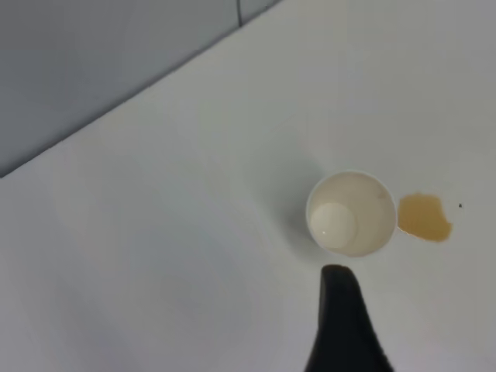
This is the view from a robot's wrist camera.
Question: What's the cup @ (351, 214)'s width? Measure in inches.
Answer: 4.1 inches

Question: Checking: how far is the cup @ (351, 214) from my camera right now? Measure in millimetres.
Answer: 587 millimetres

